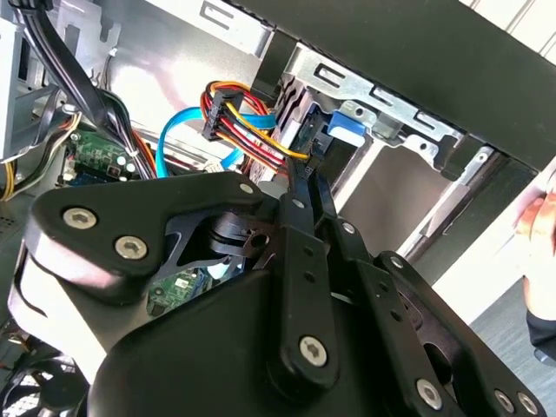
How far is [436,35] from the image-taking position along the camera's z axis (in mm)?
123

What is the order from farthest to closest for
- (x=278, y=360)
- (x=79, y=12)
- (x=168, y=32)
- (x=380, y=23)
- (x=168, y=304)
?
1. (x=168, y=304)
2. (x=168, y=32)
3. (x=79, y=12)
4. (x=380, y=23)
5. (x=278, y=360)

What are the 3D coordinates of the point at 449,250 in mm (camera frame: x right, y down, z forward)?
(86, 22, 171)

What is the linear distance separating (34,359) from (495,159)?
1.407 ft

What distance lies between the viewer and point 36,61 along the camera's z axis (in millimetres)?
273

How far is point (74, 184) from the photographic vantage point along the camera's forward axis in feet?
0.973

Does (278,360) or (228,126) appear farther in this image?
(228,126)

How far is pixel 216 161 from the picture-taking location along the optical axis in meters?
0.305

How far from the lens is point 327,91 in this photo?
13.7 centimetres

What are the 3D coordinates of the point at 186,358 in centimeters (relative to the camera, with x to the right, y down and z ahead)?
(-1.6, 2.7, 6.0)

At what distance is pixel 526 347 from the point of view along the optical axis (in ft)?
5.832

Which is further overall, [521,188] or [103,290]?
[521,188]

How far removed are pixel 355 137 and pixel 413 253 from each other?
0.230 feet

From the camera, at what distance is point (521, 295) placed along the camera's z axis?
62.29 inches

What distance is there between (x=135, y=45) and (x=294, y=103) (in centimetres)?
16.7

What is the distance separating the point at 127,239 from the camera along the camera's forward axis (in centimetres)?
7.2

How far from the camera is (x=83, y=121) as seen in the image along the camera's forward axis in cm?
30.0

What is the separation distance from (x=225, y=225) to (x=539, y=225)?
0.369 metres

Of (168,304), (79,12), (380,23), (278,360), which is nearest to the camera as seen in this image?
(278,360)

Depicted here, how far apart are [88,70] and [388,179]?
0.225 m

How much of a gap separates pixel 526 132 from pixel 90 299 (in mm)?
165

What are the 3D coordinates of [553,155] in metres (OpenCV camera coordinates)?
(0.118, -0.022, 0.145)

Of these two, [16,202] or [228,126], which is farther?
[16,202]
